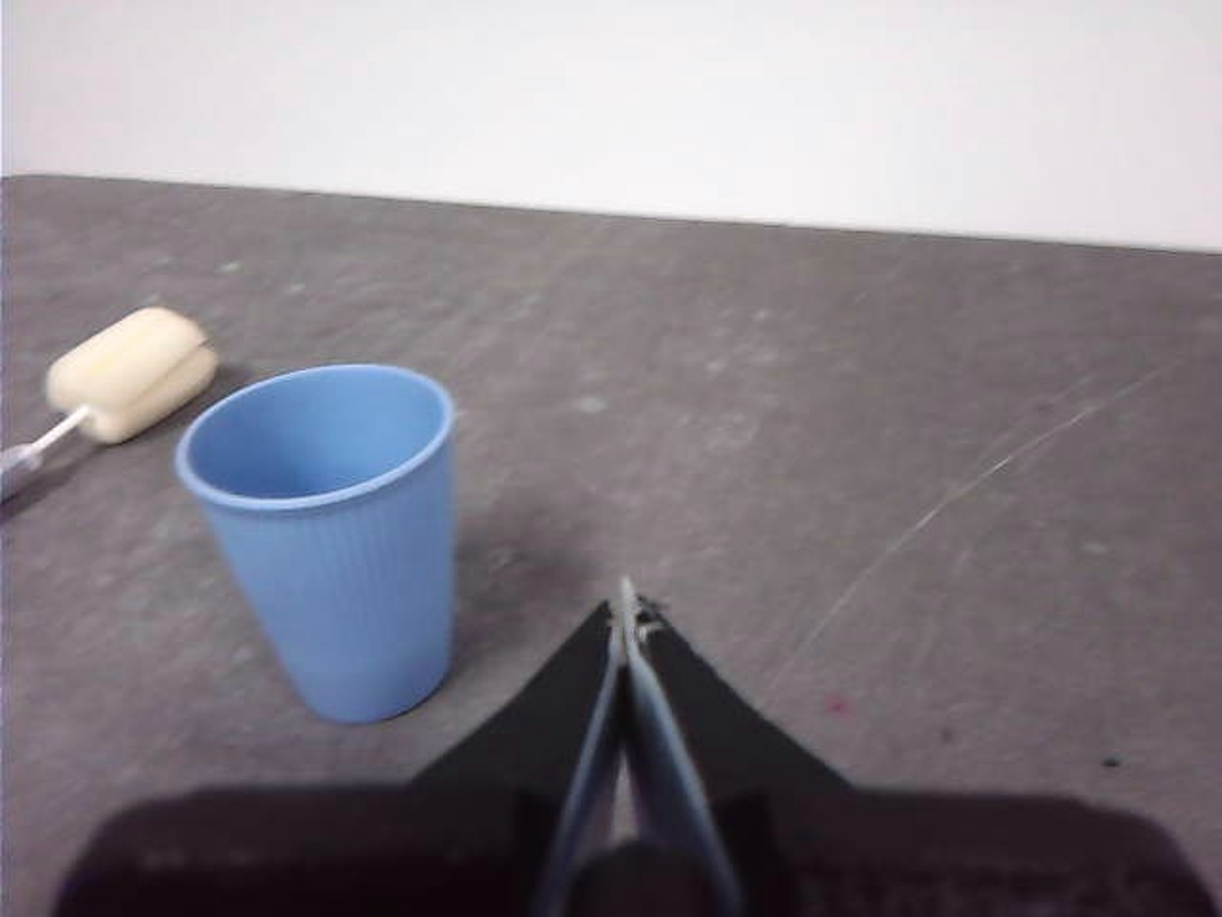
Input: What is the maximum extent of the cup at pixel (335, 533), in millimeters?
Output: around 122 mm
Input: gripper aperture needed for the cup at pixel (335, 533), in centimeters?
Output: around 7.2 cm
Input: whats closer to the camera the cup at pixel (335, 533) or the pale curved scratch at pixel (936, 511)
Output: the cup
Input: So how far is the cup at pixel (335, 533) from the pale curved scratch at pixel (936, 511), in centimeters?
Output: around 27.5 cm
